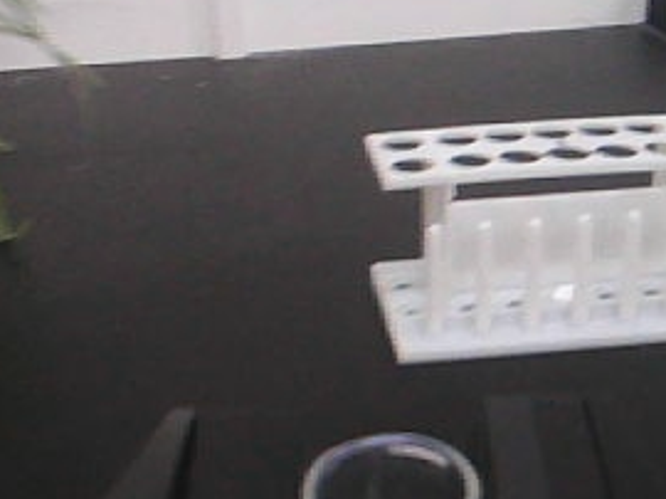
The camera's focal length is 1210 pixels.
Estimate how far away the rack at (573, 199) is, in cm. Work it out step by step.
Actual span: about 13.7 cm
Edges: (567, 118), (584, 347)
Span in the image = sqrt((584 - 567)^2 + (347 - 118)^2) = 230 px
Depth = focal length * actual span / span in the image = 1210 * 13.7 / 230 = 72.1 cm
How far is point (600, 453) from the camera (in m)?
0.11
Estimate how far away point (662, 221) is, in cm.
68.7
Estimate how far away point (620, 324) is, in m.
0.67
